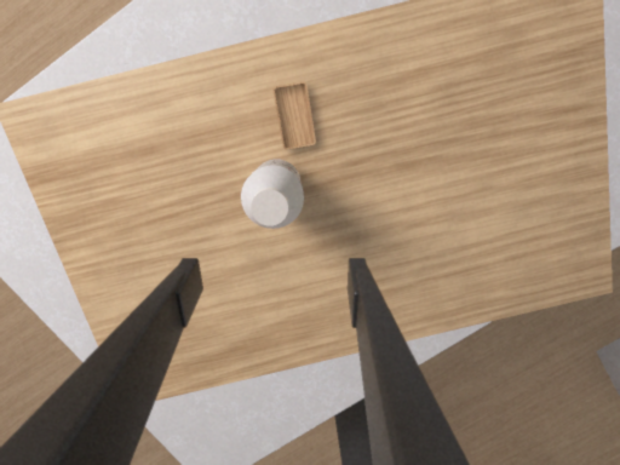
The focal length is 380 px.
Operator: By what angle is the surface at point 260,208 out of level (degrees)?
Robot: 0°
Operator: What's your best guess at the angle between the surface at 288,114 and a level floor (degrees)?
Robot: 0°
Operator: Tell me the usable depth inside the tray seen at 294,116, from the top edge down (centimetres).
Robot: 0.8 cm
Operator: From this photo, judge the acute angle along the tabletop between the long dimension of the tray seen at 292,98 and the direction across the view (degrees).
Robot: 80°
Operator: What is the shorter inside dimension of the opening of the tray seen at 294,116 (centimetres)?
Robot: 3.5 cm
